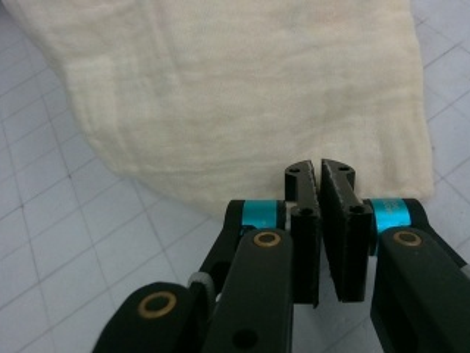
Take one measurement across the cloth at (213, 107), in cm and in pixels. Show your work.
Real size: about 13.9 cm
Edge pixels: (71, 107), (422, 107)
Apparent size = 422 - 71 = 351 px
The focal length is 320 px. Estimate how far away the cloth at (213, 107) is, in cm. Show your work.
Depth = focal length * real size / apparent size = 320 * 13.9 / 351 = 12.7 cm
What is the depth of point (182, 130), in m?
0.120
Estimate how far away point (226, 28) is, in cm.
11.7
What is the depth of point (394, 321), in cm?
6.4
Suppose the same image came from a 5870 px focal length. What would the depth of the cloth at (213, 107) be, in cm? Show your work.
Depth = focal length * real size / apparent size = 5870 * 13.9 / 351 = 232.5 cm
